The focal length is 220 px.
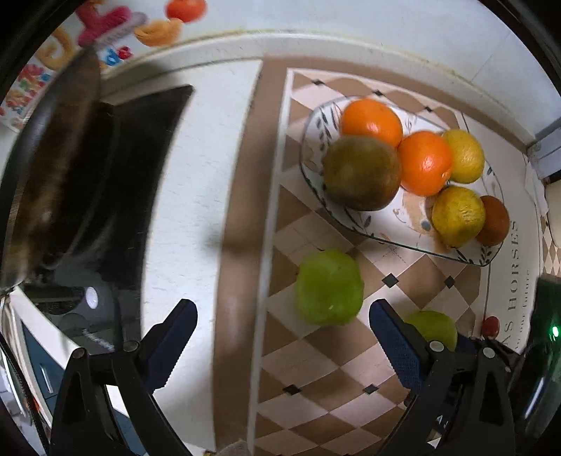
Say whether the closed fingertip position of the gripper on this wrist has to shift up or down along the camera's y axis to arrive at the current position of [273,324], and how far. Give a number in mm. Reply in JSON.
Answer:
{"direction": "down", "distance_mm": 46}

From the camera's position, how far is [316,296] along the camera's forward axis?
14.7 centimetres

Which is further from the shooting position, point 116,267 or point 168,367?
point 116,267

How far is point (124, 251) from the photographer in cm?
20.0

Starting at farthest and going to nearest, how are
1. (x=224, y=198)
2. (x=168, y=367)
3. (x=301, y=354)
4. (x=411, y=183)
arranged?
(x=224, y=198) → (x=301, y=354) → (x=411, y=183) → (x=168, y=367)

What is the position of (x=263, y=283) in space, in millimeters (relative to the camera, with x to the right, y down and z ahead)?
(-17, 42, 195)

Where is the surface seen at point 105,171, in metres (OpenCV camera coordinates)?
(-0.186, -0.070, 0.161)

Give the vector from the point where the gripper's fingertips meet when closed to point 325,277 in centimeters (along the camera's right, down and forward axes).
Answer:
(3.1, -0.7, 1.7)

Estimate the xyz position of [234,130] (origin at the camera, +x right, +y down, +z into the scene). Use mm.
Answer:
(-54, -123, 219)

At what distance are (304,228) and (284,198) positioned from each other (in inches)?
1.37

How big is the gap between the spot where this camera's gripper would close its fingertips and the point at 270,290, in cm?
6.5

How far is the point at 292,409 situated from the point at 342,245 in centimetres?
18.2

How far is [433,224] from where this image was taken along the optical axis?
0.186 m

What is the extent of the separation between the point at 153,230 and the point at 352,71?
0.336 m

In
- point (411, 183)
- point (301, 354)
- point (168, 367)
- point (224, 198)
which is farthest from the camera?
point (224, 198)

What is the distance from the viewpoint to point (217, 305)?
0.193m

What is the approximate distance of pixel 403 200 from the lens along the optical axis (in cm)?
19.3

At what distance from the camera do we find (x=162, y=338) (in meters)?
0.072

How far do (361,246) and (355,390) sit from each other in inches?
6.04

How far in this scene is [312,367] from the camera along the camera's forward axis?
0.181 meters

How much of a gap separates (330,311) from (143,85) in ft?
1.440

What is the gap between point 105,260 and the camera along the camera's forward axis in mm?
199

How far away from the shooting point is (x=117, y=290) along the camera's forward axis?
0.638 feet

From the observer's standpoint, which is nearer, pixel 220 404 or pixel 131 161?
pixel 220 404

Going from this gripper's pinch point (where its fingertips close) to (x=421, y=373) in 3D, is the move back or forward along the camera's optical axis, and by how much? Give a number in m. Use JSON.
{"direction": "back", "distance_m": 0.076}

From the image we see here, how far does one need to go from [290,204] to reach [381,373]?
201 millimetres

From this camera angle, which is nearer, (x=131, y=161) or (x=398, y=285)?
(x=398, y=285)
